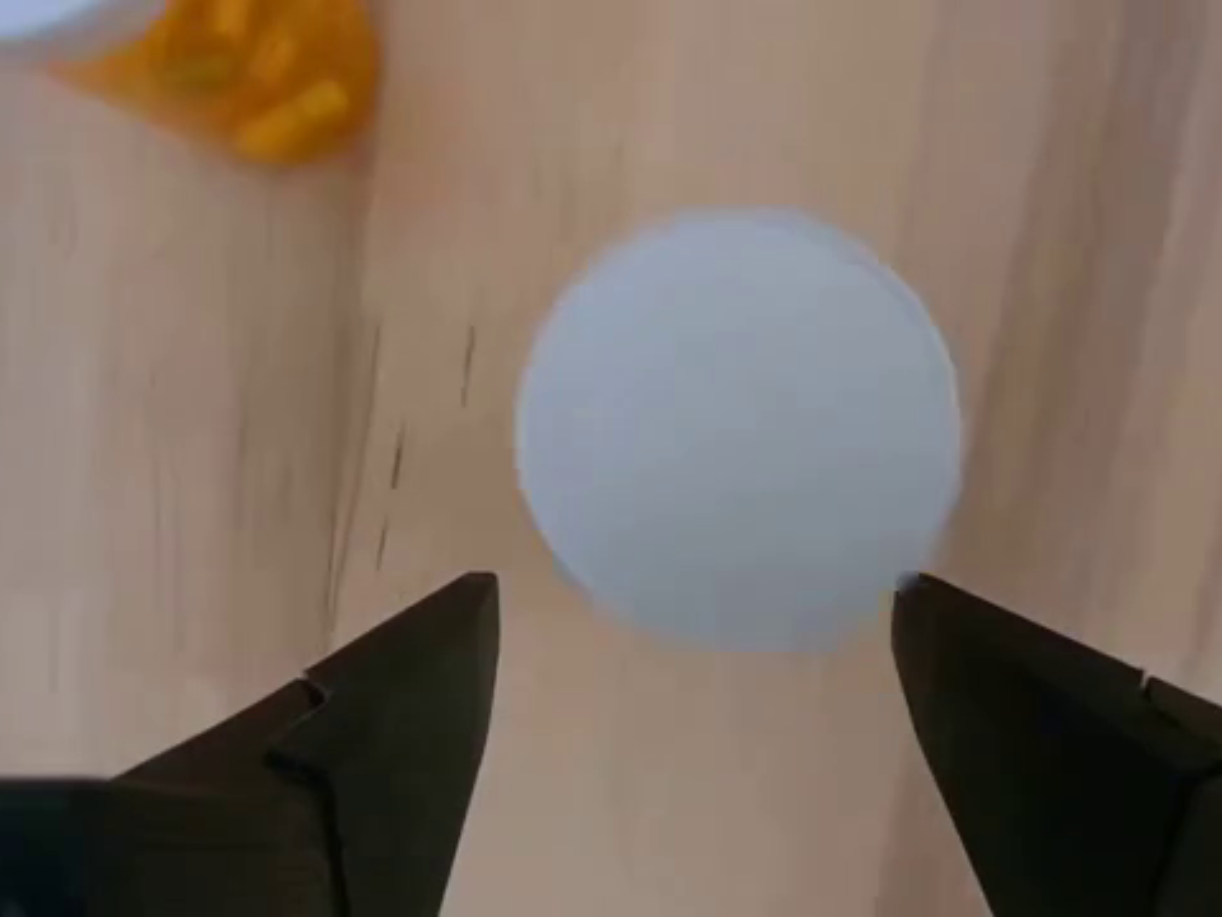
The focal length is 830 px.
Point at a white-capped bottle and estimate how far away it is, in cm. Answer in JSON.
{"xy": [739, 424], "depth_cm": 8.2}
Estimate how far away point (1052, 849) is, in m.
0.07
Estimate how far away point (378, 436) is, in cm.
14.8
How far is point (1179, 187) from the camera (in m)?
0.14
